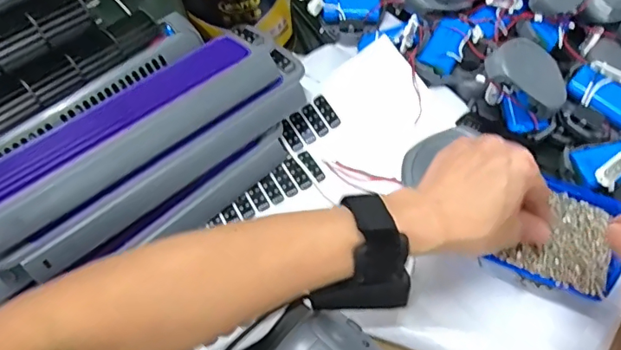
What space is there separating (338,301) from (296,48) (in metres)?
0.325

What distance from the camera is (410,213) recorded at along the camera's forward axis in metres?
0.306

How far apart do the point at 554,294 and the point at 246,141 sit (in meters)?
0.291

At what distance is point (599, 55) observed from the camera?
0.520m

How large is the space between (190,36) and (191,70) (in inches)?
2.74

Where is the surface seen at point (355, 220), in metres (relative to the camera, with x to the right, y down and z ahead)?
(0.027, 0.027, 0.299)

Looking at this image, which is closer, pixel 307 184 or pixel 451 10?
pixel 307 184

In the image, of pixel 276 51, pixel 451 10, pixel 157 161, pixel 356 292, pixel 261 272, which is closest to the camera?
pixel 261 272

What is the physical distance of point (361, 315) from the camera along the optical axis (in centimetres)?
38.2

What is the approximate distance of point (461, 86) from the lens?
0.494 meters

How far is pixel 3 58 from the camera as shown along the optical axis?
42.4 centimetres

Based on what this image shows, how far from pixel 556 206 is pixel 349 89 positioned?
21.9 cm

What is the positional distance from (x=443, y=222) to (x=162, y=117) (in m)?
0.238

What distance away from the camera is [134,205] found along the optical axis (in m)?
0.410

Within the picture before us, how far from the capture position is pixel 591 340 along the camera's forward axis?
37.5 cm

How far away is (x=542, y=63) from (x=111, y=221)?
15.93 inches

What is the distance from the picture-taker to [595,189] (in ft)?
1.387

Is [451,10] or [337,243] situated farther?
[451,10]

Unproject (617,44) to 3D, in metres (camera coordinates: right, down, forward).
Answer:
(0.328, -0.139, 0.517)

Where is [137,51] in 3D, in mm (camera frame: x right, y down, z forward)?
(-160, -115, 468)

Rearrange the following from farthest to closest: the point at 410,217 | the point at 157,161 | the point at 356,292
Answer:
1. the point at 157,161
2. the point at 356,292
3. the point at 410,217

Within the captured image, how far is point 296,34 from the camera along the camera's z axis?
1.895 ft

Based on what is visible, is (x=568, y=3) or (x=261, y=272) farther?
(x=568, y=3)
